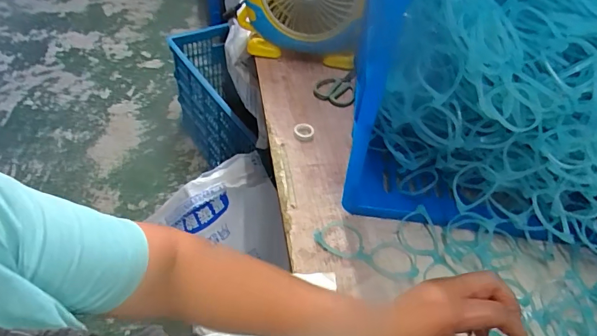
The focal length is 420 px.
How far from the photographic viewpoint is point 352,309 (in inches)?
13.56

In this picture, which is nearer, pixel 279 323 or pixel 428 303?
pixel 428 303

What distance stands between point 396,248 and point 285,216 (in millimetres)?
162

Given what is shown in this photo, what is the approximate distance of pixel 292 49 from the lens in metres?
0.86

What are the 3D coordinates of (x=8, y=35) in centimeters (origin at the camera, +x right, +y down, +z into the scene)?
(-149.2, -68.3, 214.3)

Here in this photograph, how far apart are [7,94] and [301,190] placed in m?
1.79

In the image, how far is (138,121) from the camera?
1.79 metres

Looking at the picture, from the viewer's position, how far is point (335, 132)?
74.3 cm

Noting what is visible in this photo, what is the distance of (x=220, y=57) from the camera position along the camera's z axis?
170.0 cm

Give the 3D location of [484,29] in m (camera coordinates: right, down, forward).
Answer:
(0.190, -0.142, 0.425)

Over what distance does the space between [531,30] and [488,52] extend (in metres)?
0.10

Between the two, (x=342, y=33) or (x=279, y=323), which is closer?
(x=279, y=323)

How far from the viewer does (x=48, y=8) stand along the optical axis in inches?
92.96

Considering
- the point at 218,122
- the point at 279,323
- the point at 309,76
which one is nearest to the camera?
the point at 279,323

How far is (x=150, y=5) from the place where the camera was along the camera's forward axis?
8.138 ft

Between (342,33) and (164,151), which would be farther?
(164,151)

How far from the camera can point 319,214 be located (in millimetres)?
609

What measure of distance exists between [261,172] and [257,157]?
0.146 ft

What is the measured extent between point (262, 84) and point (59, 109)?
136.1 centimetres

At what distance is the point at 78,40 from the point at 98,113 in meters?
0.60

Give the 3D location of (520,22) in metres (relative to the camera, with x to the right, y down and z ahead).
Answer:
(0.248, -0.163, 0.466)

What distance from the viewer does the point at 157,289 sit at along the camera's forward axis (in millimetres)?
353

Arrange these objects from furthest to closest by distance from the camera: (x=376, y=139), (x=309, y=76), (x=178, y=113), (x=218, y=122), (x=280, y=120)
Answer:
(x=178, y=113)
(x=218, y=122)
(x=309, y=76)
(x=280, y=120)
(x=376, y=139)
